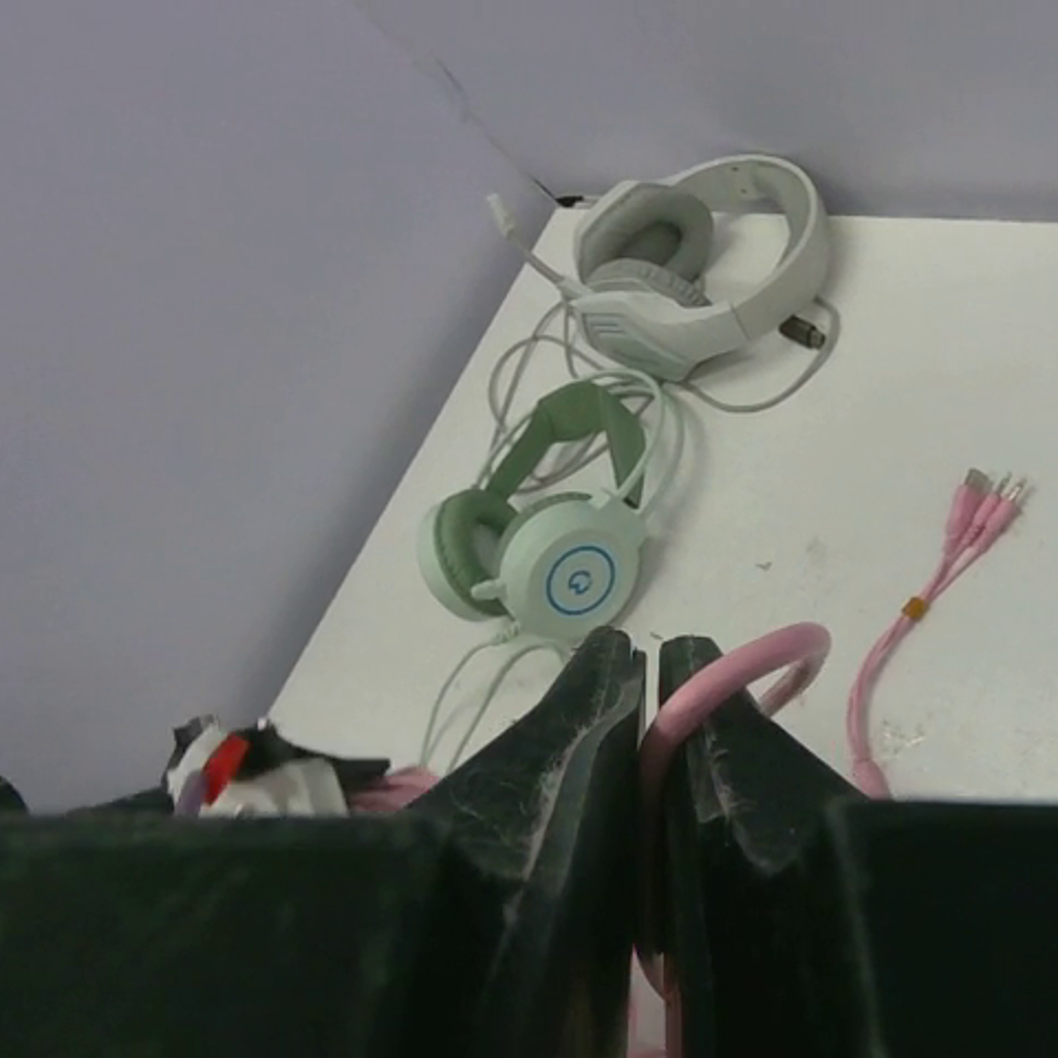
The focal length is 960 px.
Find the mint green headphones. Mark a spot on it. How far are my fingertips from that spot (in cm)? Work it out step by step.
Where the fingertips would meet: at (650, 645), depth: about 14.9 cm
Mint green headphones: at (536, 563), depth: about 63.3 cm
Forward = object depth - fingertip depth = 63.3 - 14.9 = 48.4 cm
Right of the fingertips: about -8.5 cm
Down from the fingertips: about 0.5 cm
Straight-line distance = sqrt(forward^2 + right^2 + down^2) = sqrt(48.4^2 + (-8.5)^2 + 0.5^2) = 49.1 cm
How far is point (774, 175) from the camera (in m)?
0.74
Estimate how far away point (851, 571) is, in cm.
59.7
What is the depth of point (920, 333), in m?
0.65
